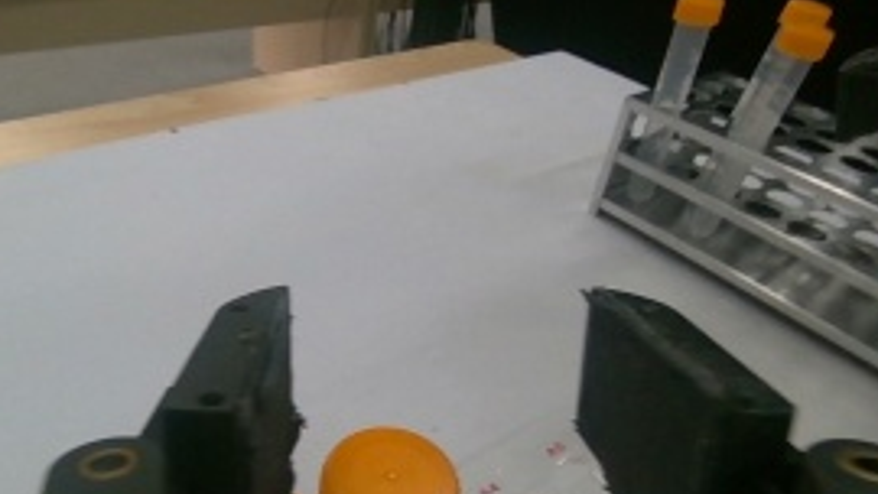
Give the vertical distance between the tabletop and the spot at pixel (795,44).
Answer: ~122 mm
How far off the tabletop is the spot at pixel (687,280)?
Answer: ~0 mm
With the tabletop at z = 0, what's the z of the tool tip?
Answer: ~131 mm
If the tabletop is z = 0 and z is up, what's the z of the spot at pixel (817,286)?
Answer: ~20 mm
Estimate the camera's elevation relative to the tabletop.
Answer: ~202 mm
